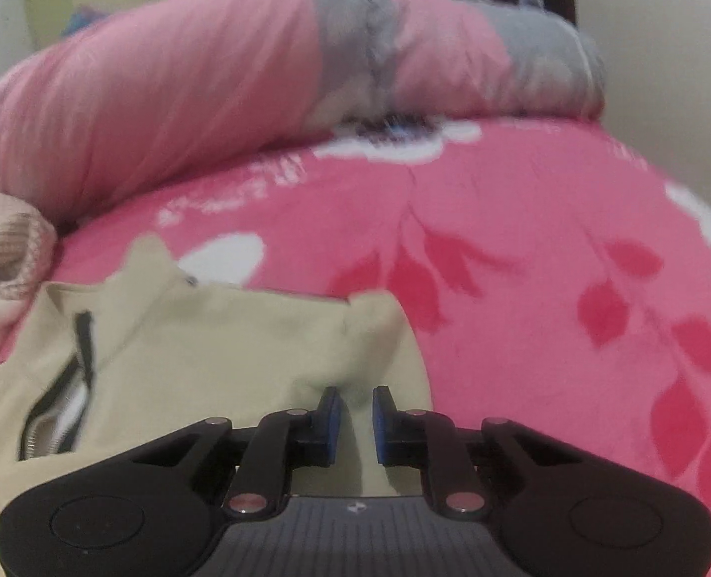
Say which is nearer to the lens: the surface at column 565, row 435 or the surface at column 207, row 398.
surface at column 565, row 435
Say which is nearer to the lens: the sweater at pixel column 211, row 354 or the surface at column 606, row 55.
sweater at pixel column 211, row 354
Say which is nearer to the lens: the surface at column 291, row 527 or the surface at column 151, row 192.
surface at column 291, row 527
Say which is nearer to the lens: the surface at column 554, row 356 or the surface at column 558, row 134.
surface at column 554, row 356
